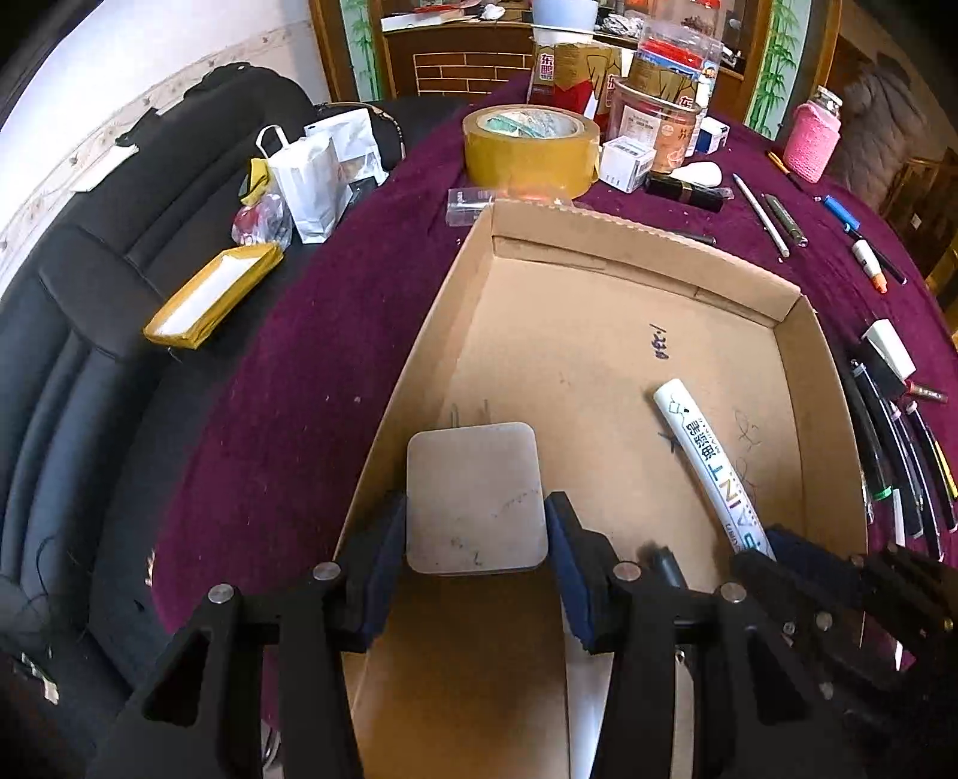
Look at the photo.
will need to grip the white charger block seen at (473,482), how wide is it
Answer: 1.7 inches
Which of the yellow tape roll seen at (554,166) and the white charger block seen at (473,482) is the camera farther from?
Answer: The yellow tape roll
